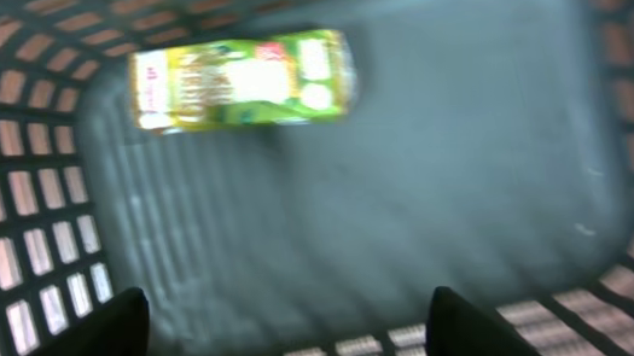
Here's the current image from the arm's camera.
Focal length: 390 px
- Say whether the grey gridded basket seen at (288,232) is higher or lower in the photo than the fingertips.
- The grey gridded basket seen at (288,232) is higher in the photo.
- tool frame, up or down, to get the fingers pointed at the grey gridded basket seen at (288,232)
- To aim directly at the grey gridded basket seen at (288,232), the end effector must shift, in its own frame, down.
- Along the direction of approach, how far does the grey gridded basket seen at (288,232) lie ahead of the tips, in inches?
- Along the gripper's pointing direction, the grey gridded basket seen at (288,232) lies ahead of the fingertips by 6.5 inches.
